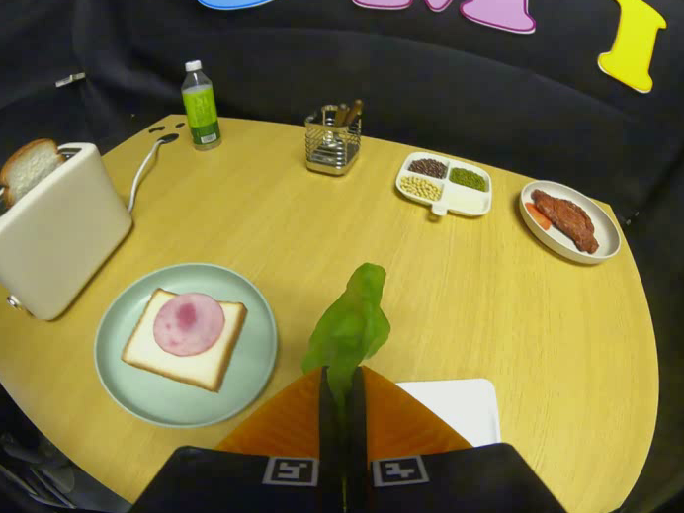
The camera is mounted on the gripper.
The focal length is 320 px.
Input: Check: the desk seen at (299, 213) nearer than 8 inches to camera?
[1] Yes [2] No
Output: 2
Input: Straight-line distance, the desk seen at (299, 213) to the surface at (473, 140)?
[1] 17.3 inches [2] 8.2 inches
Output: 1
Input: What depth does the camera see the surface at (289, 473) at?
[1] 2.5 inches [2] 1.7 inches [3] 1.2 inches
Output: 1
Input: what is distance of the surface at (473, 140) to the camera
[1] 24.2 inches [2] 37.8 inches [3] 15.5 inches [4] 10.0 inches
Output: 1
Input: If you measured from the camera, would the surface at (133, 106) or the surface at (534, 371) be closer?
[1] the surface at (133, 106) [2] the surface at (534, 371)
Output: 2
